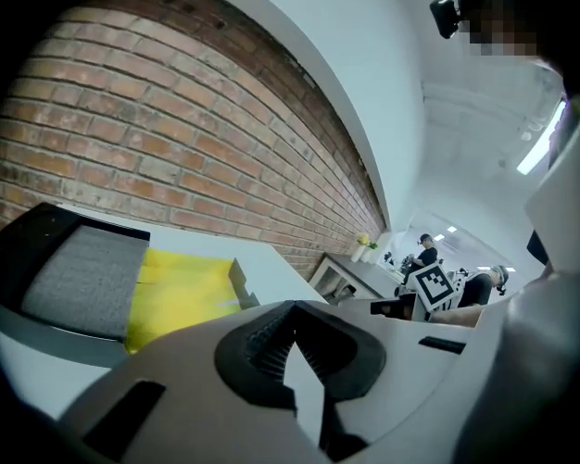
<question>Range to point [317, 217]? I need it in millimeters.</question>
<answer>820</answer>
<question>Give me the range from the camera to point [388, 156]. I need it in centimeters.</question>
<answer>75.6</answer>
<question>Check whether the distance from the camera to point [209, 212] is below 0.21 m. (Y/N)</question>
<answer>N.</answer>
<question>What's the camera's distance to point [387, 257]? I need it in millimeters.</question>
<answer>4088</answer>
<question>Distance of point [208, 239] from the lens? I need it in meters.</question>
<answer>0.435</answer>
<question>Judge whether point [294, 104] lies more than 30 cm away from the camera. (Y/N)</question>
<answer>Y.</answer>
